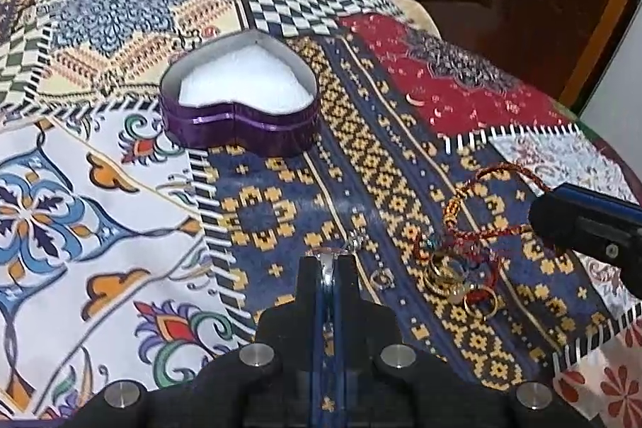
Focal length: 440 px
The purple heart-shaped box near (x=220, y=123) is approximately 9.9cm in width.
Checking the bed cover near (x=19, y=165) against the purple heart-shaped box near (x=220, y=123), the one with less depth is the bed cover.
